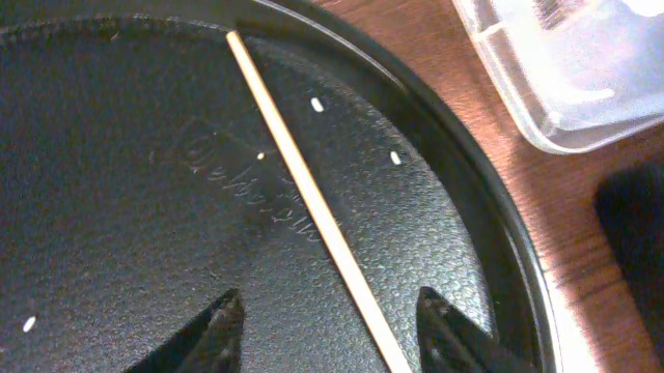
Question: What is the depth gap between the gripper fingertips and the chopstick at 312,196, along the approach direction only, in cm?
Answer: 6.2 cm

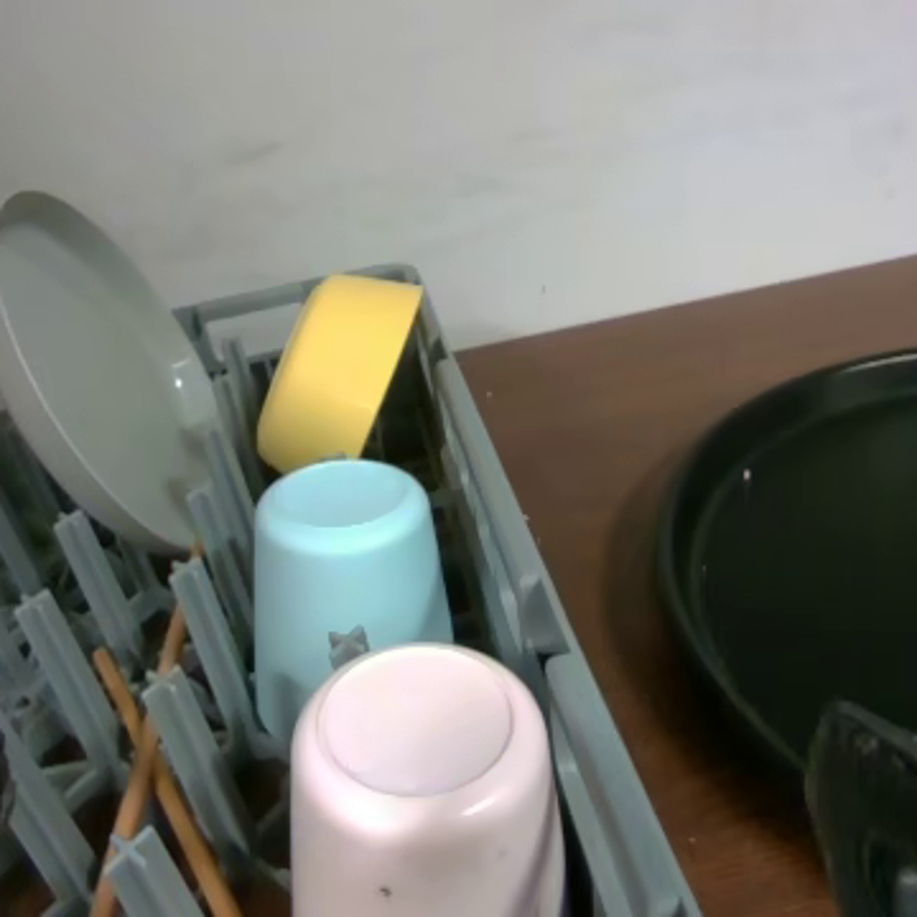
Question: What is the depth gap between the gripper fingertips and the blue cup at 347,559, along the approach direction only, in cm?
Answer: 13.8 cm

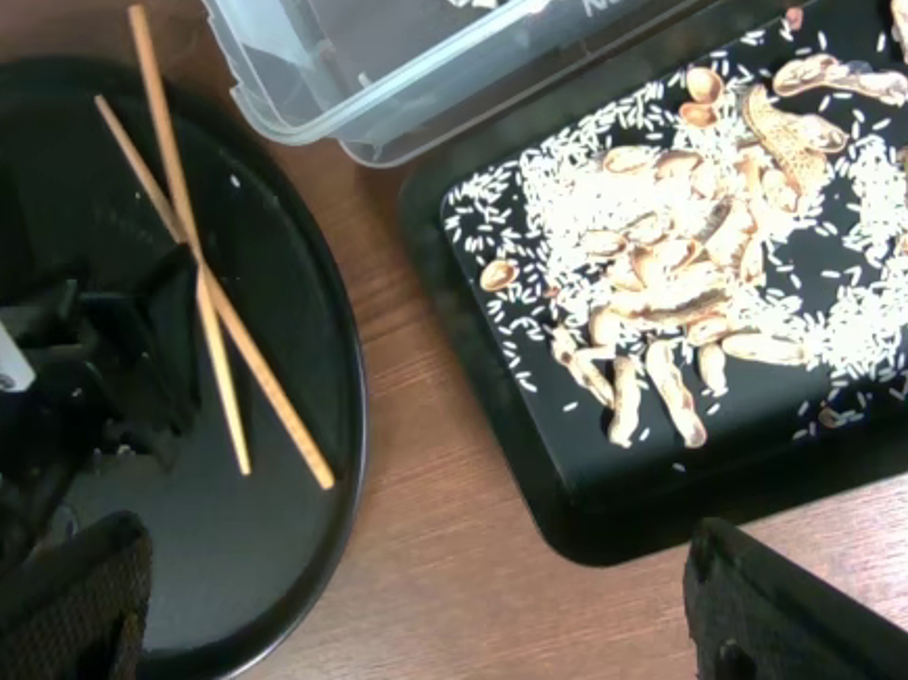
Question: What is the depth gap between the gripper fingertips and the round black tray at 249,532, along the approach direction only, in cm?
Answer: 21.1 cm

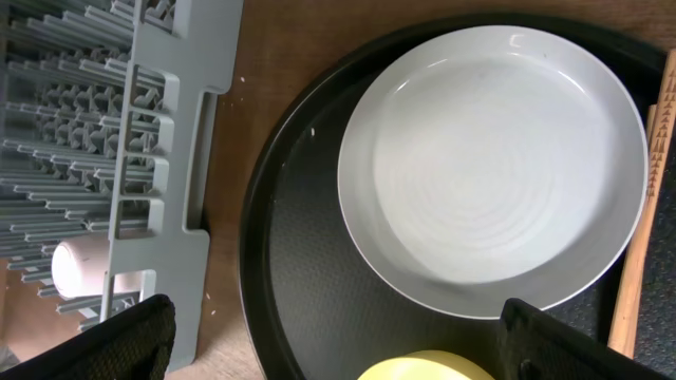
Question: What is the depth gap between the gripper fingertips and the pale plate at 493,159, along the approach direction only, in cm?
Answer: 14.7 cm

